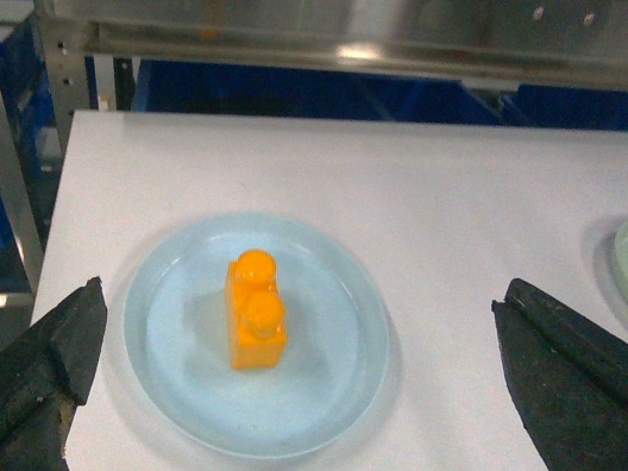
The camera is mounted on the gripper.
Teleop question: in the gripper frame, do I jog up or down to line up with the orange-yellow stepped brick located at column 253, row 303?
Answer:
down
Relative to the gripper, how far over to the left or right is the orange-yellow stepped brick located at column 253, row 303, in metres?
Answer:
0.010 m to the left
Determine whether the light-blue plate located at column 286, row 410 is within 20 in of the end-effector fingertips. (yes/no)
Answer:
yes
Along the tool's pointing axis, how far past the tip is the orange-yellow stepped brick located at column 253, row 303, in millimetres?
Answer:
140 mm
